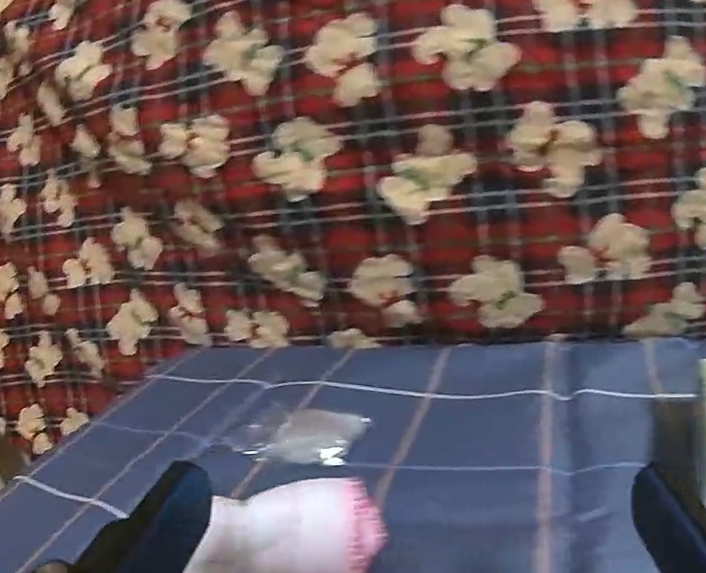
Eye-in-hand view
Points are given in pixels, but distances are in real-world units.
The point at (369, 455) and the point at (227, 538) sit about 13.2 centimeters from each other.
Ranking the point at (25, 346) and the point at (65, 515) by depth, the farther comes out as the point at (25, 346).
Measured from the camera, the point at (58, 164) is 55.5 centimeters away.
